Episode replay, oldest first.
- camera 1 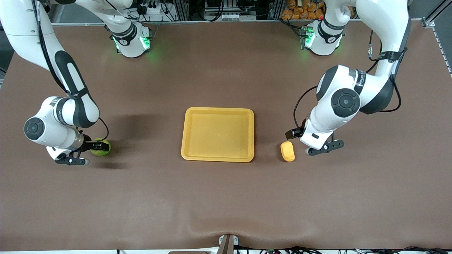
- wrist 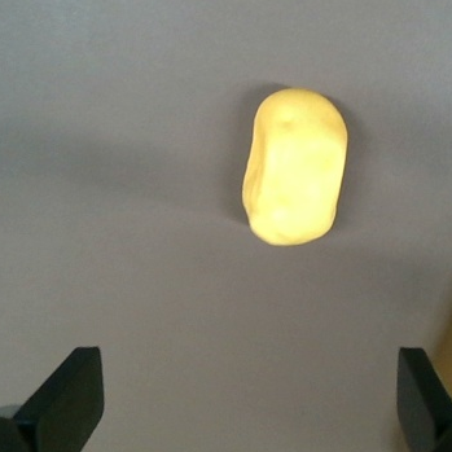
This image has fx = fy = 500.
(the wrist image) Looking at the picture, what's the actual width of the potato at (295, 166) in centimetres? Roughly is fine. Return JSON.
{"value_cm": 6}

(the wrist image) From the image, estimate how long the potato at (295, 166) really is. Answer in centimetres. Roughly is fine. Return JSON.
{"value_cm": 10}

